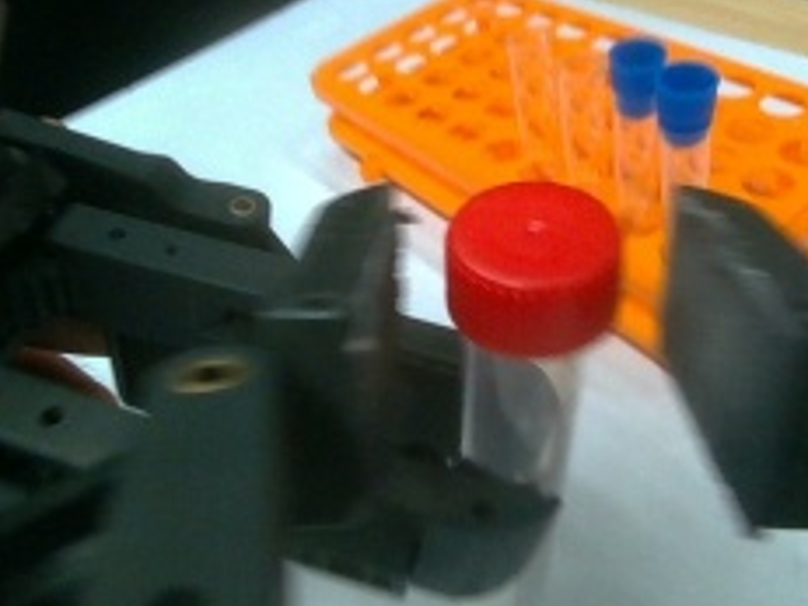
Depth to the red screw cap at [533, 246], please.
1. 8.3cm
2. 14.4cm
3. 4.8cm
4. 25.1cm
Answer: 1
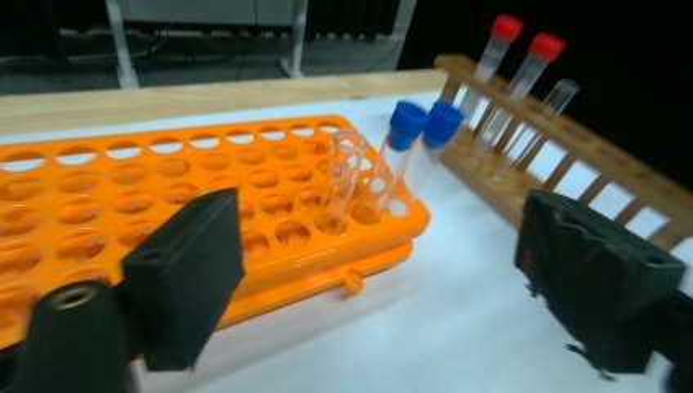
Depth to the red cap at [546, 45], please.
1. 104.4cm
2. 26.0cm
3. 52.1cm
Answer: 2
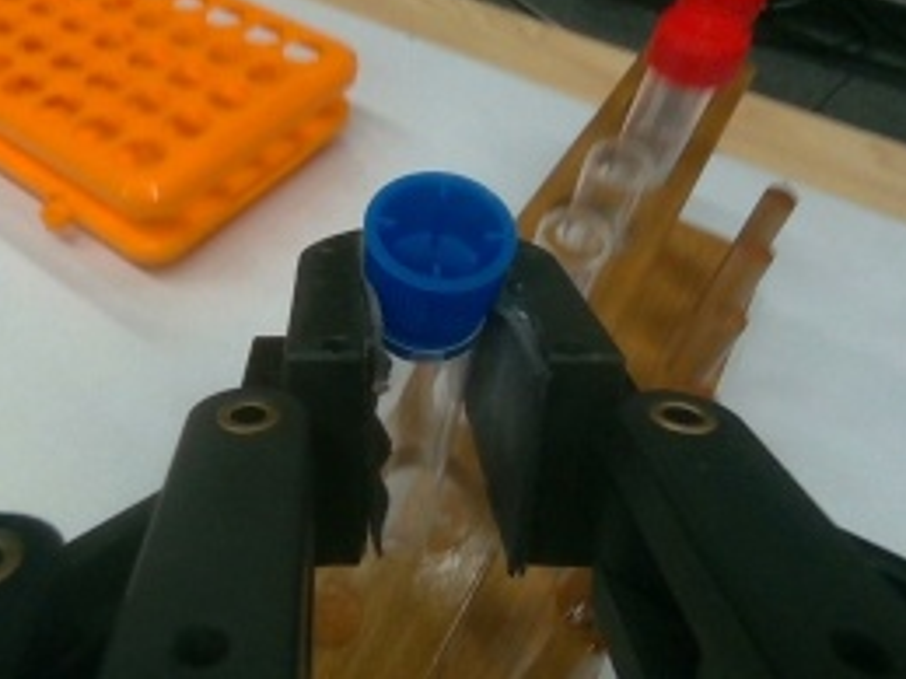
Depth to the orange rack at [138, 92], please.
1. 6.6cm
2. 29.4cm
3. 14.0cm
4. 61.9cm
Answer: 2
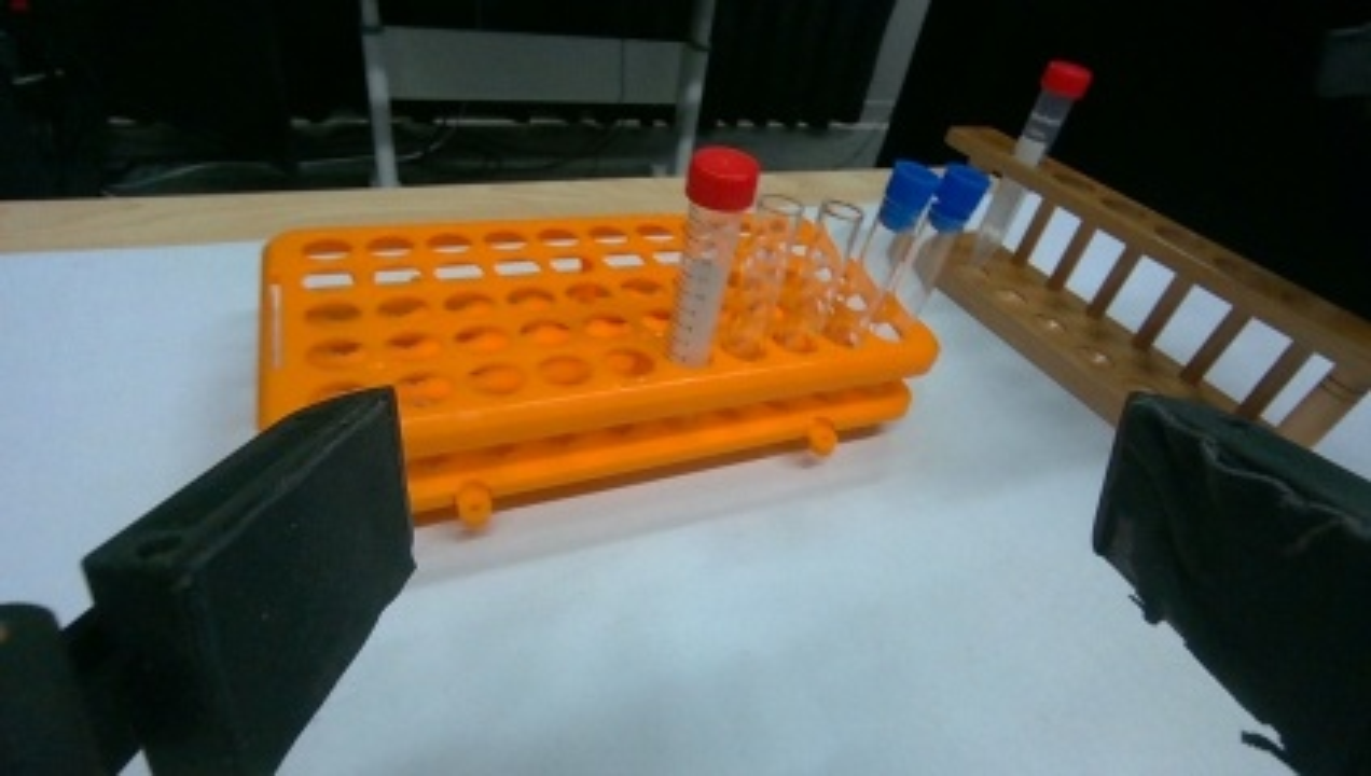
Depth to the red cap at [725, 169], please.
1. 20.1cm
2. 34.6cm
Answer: 1
